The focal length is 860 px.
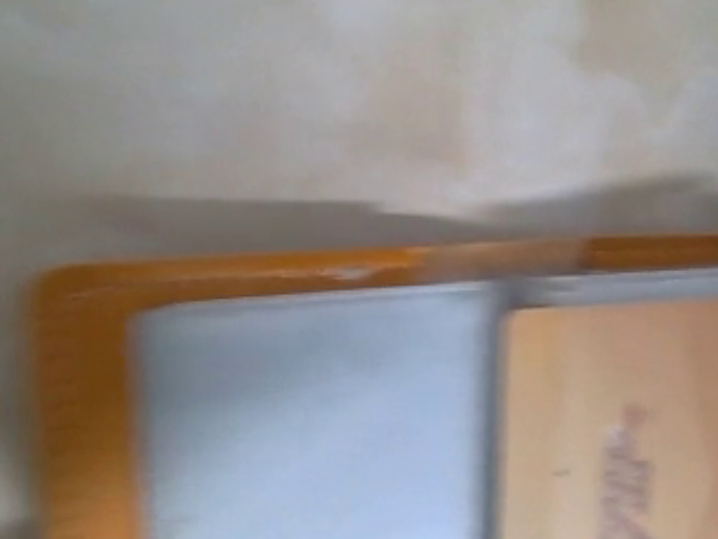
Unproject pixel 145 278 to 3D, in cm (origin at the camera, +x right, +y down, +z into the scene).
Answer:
(-2.7, 0.1, 11.2)

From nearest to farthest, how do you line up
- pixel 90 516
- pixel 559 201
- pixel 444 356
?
pixel 90 516
pixel 444 356
pixel 559 201

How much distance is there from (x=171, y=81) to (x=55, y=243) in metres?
0.027

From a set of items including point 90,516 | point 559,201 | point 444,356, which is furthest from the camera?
point 559,201

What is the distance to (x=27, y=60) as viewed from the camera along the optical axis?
0.369 feet

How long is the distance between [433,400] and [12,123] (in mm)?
70

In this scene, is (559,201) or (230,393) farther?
(559,201)

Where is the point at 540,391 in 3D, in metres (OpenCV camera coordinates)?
(0.030, 0.020, 0.140)

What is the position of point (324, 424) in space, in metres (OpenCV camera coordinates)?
(-0.005, 0.022, 0.123)

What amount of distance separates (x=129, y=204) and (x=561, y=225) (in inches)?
3.15

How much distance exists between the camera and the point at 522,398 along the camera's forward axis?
0.139 m

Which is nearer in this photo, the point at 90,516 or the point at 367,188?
the point at 90,516

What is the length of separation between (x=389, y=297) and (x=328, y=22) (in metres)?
0.042

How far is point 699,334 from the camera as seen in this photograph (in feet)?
0.499

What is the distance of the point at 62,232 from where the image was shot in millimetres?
116

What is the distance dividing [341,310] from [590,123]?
6.8cm

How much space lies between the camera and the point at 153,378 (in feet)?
0.366

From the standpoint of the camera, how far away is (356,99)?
0.449ft

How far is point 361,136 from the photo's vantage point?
0.138 m

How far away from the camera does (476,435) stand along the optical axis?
135 millimetres

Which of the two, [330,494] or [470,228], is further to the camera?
[470,228]

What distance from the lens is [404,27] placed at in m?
0.140
